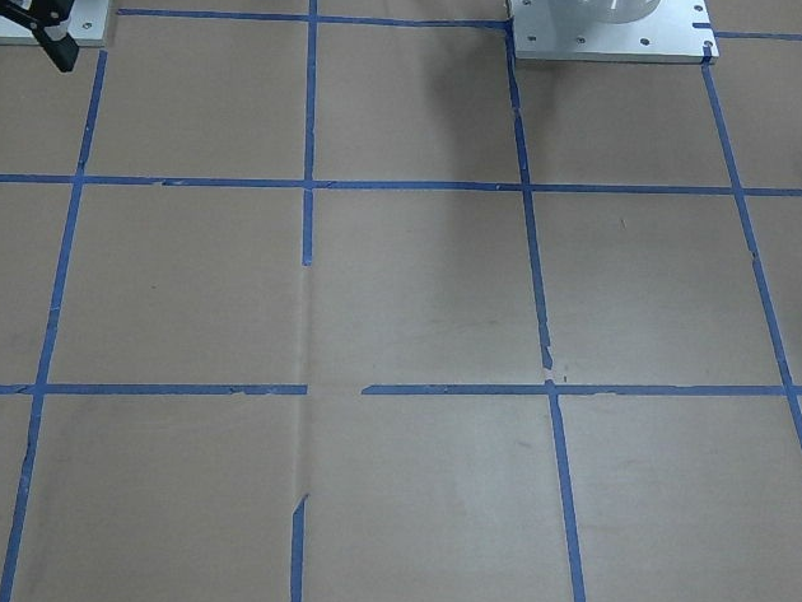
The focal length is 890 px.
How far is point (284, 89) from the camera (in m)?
1.03
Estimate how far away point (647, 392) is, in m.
0.87
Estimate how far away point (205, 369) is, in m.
0.86
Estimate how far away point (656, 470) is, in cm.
83.0
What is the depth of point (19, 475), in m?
0.80
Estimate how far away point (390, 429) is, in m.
0.83
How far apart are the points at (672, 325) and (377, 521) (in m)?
0.36
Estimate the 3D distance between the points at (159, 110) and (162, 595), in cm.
52.8
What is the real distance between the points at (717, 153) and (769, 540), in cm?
43.8
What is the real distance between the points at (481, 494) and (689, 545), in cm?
19.0
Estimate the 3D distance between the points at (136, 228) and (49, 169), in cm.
12.4
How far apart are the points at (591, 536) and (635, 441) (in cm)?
10.3
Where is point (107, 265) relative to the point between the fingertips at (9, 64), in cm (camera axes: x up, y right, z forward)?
-13.4, -3.6, 33.0
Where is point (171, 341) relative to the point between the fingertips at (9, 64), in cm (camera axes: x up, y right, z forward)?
-20.9, 3.8, 29.4
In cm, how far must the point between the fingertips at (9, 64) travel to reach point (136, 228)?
37.0
